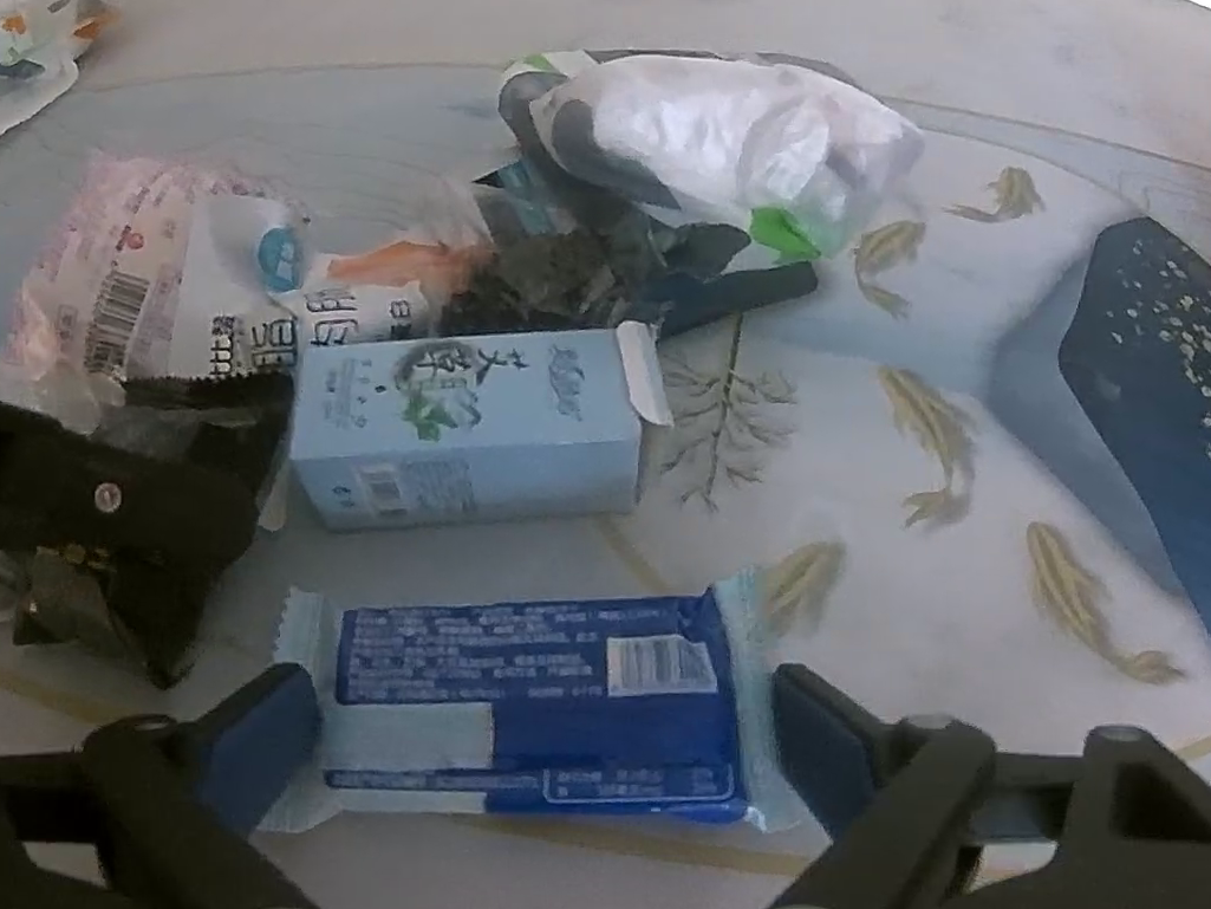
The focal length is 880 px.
At which pixel can you see a light blue carton, and how far away, in metres?
470,428, 0.173 meters
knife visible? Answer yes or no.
no
Is there a crumpled plastic bag in this image? Answer yes or no.
yes
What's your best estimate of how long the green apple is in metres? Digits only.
can't see any green apple
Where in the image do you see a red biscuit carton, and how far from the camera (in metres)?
not in view
